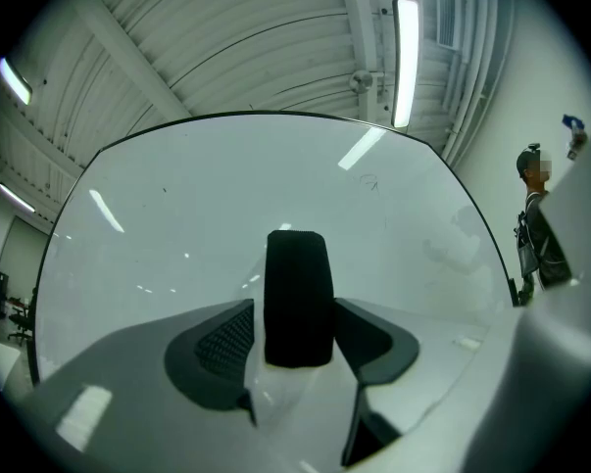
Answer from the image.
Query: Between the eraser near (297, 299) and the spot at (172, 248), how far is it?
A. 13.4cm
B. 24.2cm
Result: A
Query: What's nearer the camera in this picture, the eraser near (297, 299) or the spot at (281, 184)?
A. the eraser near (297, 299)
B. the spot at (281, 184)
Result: A
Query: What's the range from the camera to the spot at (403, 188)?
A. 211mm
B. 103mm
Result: A
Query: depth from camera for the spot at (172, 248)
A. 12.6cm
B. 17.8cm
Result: A
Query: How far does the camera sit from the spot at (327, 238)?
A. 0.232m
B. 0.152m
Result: B
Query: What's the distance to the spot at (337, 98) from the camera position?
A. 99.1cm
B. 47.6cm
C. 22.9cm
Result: A
